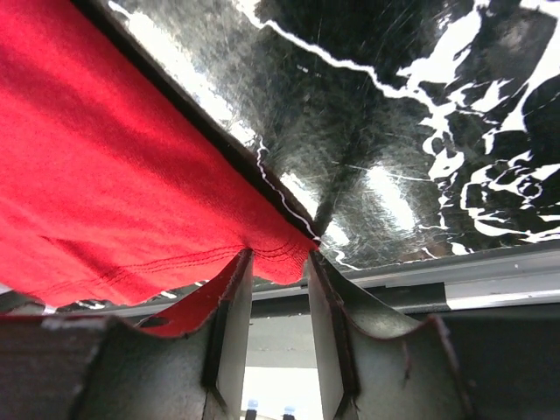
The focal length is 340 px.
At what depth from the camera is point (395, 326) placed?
0.232ft

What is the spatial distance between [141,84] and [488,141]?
0.318 ft

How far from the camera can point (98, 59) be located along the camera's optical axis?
87mm

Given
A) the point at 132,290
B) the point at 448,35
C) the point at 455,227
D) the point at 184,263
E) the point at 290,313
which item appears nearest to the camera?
the point at 448,35

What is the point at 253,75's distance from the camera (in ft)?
0.29

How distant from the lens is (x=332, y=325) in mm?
80

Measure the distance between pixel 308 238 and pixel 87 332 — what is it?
118 mm

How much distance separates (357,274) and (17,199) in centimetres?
16.6

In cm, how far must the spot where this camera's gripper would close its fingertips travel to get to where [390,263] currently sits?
5.1

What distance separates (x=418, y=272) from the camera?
18.3 cm

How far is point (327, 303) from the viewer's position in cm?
8.9

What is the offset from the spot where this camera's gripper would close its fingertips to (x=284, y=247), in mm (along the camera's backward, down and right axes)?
(8, -6, 2)

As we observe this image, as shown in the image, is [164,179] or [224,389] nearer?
[224,389]

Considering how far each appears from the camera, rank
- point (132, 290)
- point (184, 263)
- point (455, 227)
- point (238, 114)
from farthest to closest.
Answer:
1. point (132, 290)
2. point (184, 263)
3. point (455, 227)
4. point (238, 114)

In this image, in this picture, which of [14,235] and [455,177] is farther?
[14,235]

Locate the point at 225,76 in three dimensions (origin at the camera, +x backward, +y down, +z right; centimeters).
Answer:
(-9.1, -3.7, -1.6)

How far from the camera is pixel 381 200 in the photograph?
12.1cm

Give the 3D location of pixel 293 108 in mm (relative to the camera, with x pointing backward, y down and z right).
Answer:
(-96, -30, 3)

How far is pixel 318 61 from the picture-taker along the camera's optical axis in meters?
0.08

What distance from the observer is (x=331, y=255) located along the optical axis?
0.16 metres

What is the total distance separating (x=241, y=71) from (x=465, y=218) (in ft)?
0.30

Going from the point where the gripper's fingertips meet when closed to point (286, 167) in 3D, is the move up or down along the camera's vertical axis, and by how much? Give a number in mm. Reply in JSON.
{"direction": "up", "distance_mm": 35}

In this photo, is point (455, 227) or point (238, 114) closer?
point (238, 114)

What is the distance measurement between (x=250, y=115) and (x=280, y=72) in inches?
0.68

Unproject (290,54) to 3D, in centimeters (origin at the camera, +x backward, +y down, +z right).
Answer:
(-8.3, -3.9, 0.2)

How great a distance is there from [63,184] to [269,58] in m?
0.10

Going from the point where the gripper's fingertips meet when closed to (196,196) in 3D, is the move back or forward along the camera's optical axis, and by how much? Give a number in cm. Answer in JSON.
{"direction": "back", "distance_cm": 3.2}
